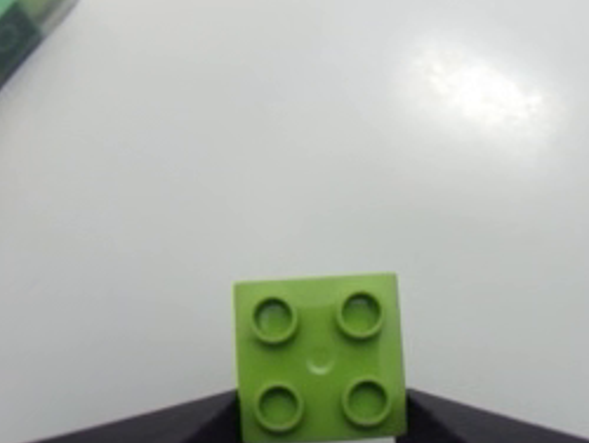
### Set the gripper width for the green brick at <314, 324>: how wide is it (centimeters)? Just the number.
3.0

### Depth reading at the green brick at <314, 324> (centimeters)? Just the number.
9.7

